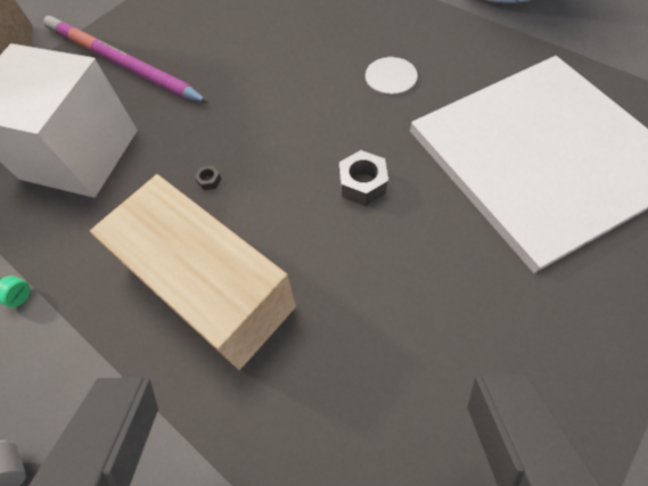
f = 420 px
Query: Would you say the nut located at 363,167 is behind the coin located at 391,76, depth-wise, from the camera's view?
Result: No.
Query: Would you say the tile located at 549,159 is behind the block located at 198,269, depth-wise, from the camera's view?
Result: Yes.
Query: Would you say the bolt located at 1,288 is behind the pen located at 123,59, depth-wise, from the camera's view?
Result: No.
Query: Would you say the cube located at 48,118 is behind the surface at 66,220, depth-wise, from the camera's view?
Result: No.
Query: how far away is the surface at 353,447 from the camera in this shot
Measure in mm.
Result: That's 139 mm.
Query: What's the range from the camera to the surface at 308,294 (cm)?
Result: The camera is 16.6 cm from the surface at 308,294.
